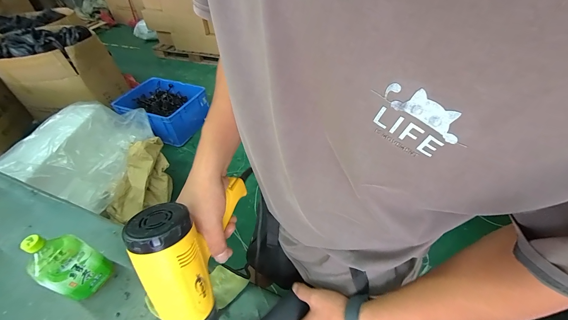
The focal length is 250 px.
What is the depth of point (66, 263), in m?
0.511
